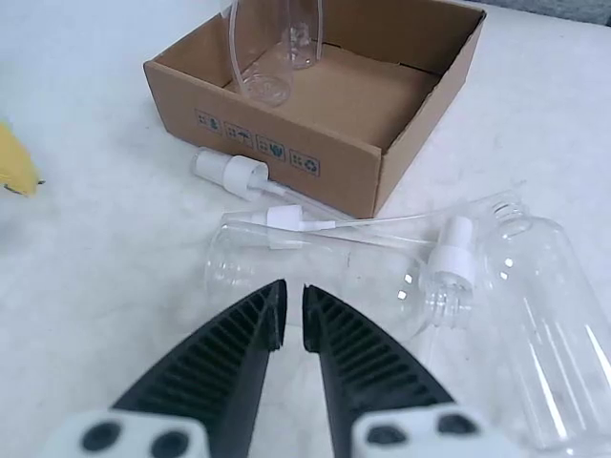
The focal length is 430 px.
- Distance from the spot at (87,378) to the spot at (94,273) in millimetres? A rough figure will do. Reply in plain English.
- I get 56 millimeters.
- Based on this photo, what's the distance between the spot at (291,25) and the spot at (191,307) in millimetres? A rough figure will do. Reply in plain English.
- Around 220 millimeters.
- How far away does the spot at (15,328) sit from the point where this was shot in millimetres? A rough figure will do. Reply in plain English.
- 209 millimeters.
- Calculate the distance from the spot at (15,328) to the spot at (379,266). (Unit: millimetres) A rough figure will do. Reply in plain English.
- The distance is about 182 millimeters.
- Checking: how far is the spot at (87,378) from my camera right now in millimetres? A rough figure will do. Reply in plain English.
- It's roughly 195 millimeters from the lens.
- At what distance from the camera does the spot at (291,25) appear in millimetres? A rough figure will do. Reply in plain English.
- Somewhere near 318 millimeters.
- Estimate the camera's range to the spot at (302,242). (Unit: millimetres) A rough figure will do. Reply in plain English.
- Approximately 232 millimeters.
